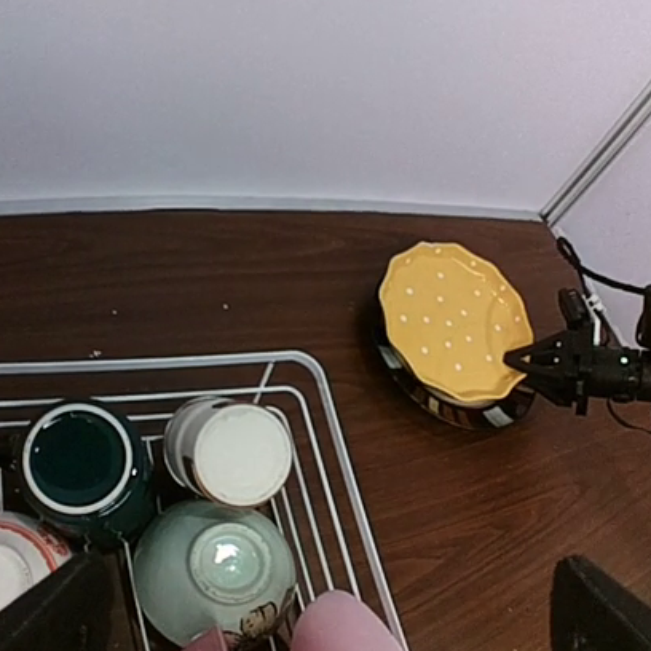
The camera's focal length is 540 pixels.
### Does the claw lie to the right of the pale green bowl at [213, 565] here?
Yes.

### With respect to the image's vertical axis, is the pale green bowl at [213, 565] displaced down or up from the dark green cup?
Down.

### If the pale green bowl at [213, 565] stays put, which way does the dark green cup go to reach it, right or left?
Right.

